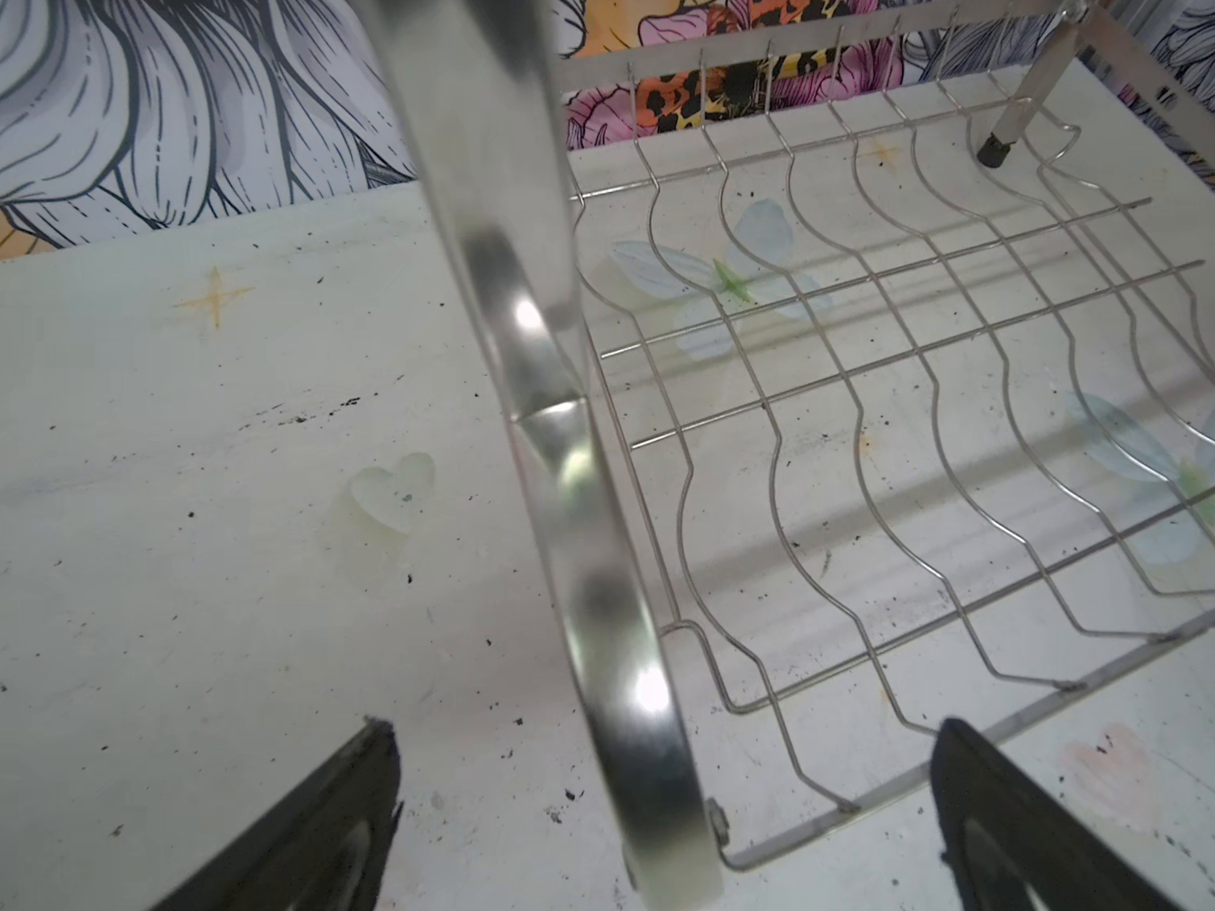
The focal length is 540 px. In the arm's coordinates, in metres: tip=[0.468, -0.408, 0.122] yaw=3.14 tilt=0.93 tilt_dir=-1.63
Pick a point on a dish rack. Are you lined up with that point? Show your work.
Dish rack: at (576, 483)
Going straight down, the gripper lands at: (671, 755)
Gap right in the image ≈ -0.015 m
Gap up in the image ≈ 0.032 m
Image right, in the arm's axes = (cos(yaw), sin(yaw)) = (cos(3.14), sin(3.14)) = (-1.000, 0.002)
Image up, in the arm's axes = (-sin(yaw), cos(yaw)) = (-0.002, -1.000)
Move = gap right × image right + gap up × image up = -0.015 × (-1.000, 0.002) + 0.032 × (-0.002, -1.000) = (0.015, -0.032) m
New position = tip + move = (0.468, -0.408) + (0.015, -0.032) = (0.483, -0.440) m
Distance to move = √(0.015² + (-0.032)²) = 0.035 m
Lined up (within 0.02 m)? 0.035 ≥ 0.02, so no
